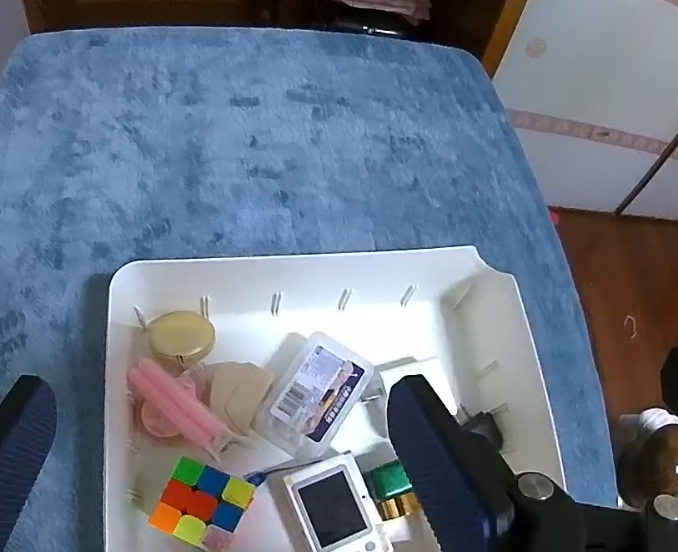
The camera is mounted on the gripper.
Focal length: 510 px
How far away does the spot at (129, 282) sit from the point where this was shot, in centimeters?
34.4 cm
Which is further off, the spot at (58, 25) or the spot at (544, 241)?
the spot at (58, 25)
how far is it the spot at (567, 42) to the spot at (58, 25)
I need it in centimeters.
151.9 cm
Estimate the extra distance from the camera to the spot at (567, 42) compared with the spot at (133, 469). I need it in centimeters.
61.5 cm
Let me know the depth of the spot at (113, 124). I need it in centimeters.
49.9 cm
Work out how far the spot at (163, 475) is from the camera's viewpoint. I need it in centimeters.
34.7 cm
In three-dimensional space, how far apart are the spot at (544, 241) and the spot at (133, 469), in centimeters?
46.4 cm
I want to know how far the spot at (113, 124) is from the spot at (163, 475). I need it in centimeters.
37.0 cm
